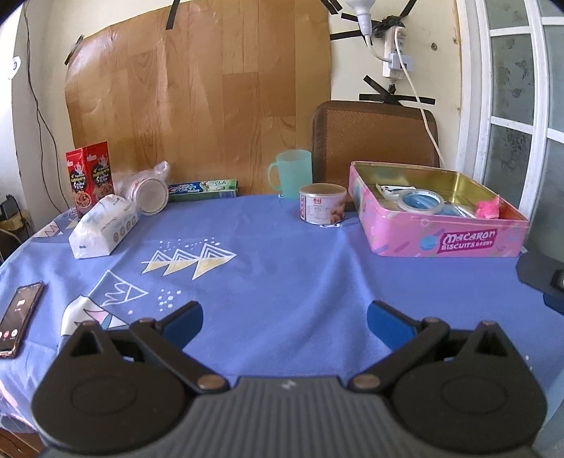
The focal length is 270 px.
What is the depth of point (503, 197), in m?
0.528
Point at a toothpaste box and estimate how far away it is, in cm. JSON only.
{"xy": [202, 188], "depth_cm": 60.1}
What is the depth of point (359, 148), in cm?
61.4
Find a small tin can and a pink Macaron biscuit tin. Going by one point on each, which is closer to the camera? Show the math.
Small tin can: at (323, 208), depth ~ 44.0 cm
Pink Macaron biscuit tin: at (444, 236), depth ~ 33.1 cm
Comparison: 33.1 < 44.0
Answer: pink Macaron biscuit tin
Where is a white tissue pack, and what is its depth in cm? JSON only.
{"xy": [102, 225], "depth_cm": 36.4}
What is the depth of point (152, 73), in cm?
50.4
